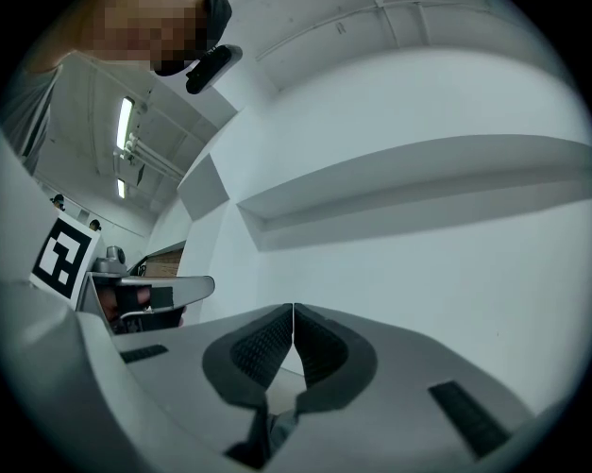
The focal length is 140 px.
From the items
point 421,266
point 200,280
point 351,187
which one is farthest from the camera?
point 351,187

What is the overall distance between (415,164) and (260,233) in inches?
22.80

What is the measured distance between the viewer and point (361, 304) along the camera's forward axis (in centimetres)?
31.3

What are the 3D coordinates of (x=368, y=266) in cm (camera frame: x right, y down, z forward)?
(18.5, 7.7, 33.7)

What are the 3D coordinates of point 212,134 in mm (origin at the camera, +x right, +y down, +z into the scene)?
(-1175, -1450, 1592)

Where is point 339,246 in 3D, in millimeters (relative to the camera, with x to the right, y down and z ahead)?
(125, 30, 400)

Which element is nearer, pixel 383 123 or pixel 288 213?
pixel 383 123

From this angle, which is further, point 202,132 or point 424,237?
point 202,132

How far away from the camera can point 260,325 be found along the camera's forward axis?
7.5cm

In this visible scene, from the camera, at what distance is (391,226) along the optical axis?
339 mm

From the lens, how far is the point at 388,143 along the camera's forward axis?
0.259m

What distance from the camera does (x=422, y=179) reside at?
30.9cm

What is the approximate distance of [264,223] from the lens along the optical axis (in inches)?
24.21

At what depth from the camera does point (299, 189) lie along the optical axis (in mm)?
418

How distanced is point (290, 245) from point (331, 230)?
154mm

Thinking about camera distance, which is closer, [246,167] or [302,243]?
[302,243]

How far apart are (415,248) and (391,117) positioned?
360mm

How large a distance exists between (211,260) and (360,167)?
0.495m

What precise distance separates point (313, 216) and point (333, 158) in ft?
0.679

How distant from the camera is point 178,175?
1.970 m

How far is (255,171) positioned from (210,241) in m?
0.321

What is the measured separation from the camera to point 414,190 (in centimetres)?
32.9

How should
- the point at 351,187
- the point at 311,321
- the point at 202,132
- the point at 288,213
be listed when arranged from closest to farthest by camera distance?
the point at 311,321 < the point at 351,187 < the point at 288,213 < the point at 202,132
